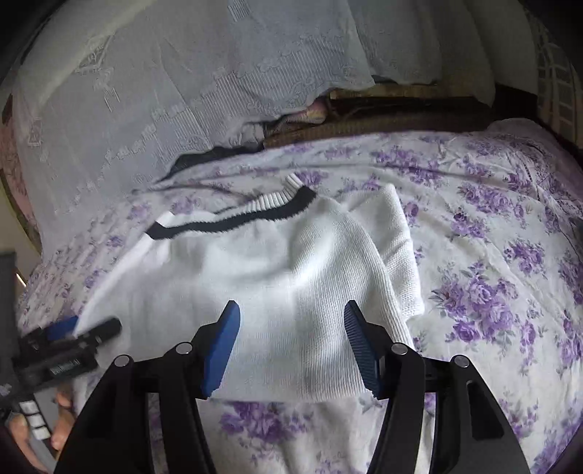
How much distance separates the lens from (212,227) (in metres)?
0.264

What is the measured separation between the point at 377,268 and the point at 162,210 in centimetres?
41.2

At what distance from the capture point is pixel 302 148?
0.344 metres

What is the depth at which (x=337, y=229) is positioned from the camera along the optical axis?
0.196m

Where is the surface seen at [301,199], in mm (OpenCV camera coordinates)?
(10, -56, 259)

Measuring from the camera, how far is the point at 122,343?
0.521 ft

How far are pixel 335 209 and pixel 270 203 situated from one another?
0.092 m

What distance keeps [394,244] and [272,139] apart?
18.01 inches

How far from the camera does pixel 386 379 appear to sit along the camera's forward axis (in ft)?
0.212

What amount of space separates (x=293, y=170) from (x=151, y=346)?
0.937 feet

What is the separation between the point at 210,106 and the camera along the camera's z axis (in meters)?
0.469

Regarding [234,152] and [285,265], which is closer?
[285,265]

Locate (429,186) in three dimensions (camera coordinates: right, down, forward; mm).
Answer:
(160, -71, 222)

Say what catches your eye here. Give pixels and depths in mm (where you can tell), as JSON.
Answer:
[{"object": "woven mat", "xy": [383, 120], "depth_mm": 456}, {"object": "flowered sheet", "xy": [492, 255]}, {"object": "sweater", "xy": [255, 274], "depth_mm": 191}, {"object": "white lace cloth", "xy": [182, 73]}]

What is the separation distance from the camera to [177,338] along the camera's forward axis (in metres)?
0.154

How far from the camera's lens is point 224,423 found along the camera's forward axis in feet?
0.328

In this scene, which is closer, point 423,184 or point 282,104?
point 423,184

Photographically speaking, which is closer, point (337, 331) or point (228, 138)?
point (337, 331)
